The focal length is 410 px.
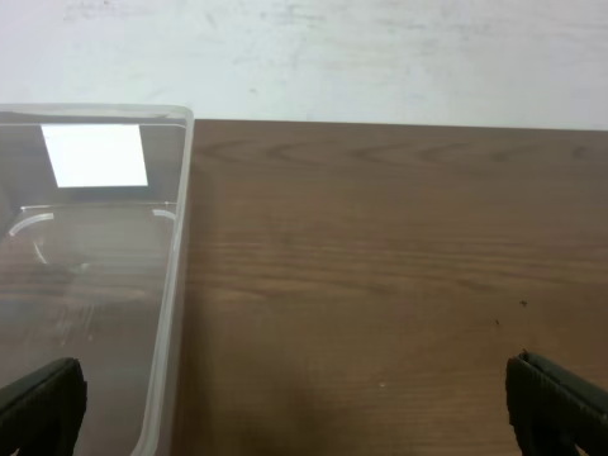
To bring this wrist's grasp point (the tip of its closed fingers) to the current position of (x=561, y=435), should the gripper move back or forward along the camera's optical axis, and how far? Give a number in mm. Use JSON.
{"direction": "back", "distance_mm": 17}

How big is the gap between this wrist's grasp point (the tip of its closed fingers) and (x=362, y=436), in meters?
0.176

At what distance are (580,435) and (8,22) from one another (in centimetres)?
65.6

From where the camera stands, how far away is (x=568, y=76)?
0.611 metres

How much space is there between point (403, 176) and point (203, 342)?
12.55 inches

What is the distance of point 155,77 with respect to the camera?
55.3 centimetres

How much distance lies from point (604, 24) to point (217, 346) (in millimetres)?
675

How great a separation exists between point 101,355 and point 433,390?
0.728 ft

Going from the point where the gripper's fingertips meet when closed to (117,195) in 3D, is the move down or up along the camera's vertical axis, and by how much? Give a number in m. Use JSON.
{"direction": "up", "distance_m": 0.065}

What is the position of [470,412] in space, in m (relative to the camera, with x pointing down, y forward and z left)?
(0.118, 0.259, -0.106)

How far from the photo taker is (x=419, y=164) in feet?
1.729

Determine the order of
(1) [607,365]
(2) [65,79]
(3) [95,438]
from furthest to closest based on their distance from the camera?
(2) [65,79], (1) [607,365], (3) [95,438]

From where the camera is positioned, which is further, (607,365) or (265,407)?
(607,365)

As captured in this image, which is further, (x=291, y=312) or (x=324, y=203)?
(x=324, y=203)

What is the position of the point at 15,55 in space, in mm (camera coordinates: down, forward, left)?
(-219, 520, 364)

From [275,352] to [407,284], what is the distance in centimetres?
13.1

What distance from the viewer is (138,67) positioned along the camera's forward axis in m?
0.543

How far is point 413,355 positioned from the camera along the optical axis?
29.1 centimetres

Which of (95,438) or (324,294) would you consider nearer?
(95,438)

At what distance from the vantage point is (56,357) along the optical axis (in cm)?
27.0

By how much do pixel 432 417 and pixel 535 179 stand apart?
1.263ft

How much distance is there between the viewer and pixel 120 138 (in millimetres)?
367

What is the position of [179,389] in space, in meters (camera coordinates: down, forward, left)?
(0.101, 0.258, 0.078)

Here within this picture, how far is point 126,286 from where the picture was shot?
0.325 meters

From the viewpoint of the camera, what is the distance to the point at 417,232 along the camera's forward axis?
41.0cm

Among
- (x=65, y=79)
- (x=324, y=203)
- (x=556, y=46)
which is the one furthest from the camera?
(x=556, y=46)

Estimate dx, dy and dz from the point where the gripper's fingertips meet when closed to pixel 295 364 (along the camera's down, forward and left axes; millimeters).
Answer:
(59, 184, 6)
